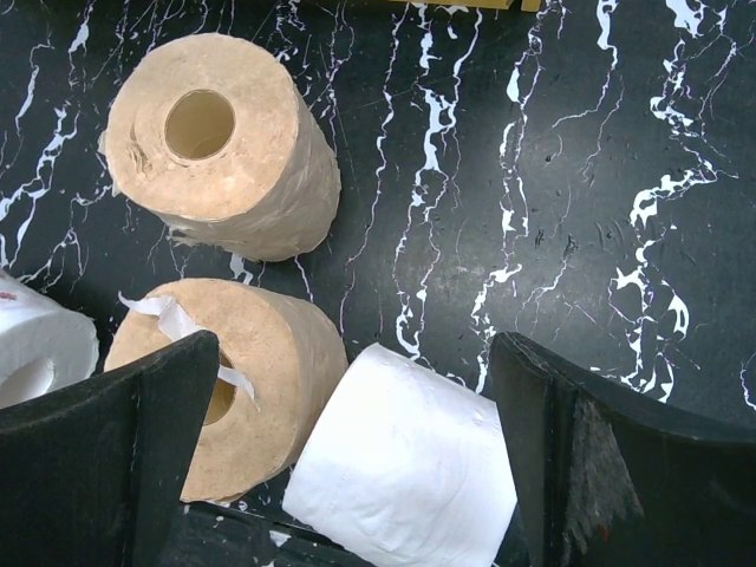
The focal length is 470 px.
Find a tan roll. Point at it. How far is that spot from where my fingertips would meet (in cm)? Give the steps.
Where the fingertips would meet: at (353, 340), depth: about 14.9 cm
Tan roll: at (180, 147), depth: about 25.9 cm
Ahead = object depth - fingertip depth = 25.9 - 14.9 = 11.0 cm
Right of the fingertips: about -10.3 cm
Down from the fingertips: about -9.6 cm
Straight-line distance = sqrt(ahead^2 + right^2 + down^2) = sqrt(11.0^2 + (-10.3)^2 + (-9.6)^2) = 17.9 cm
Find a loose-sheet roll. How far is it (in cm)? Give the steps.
Pixel: (403, 475)
Edges: (316, 424), (509, 521)
Apparent size = sqrt((509 - 316)^2 + (521 - 424)^2) = 216 px
True size: about 9.9 cm
Distance = focal length * true size / apparent size = 470 * 9.9 / 216 = 21.5 cm
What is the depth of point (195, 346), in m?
0.129
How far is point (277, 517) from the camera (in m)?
0.324
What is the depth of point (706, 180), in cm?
30.7
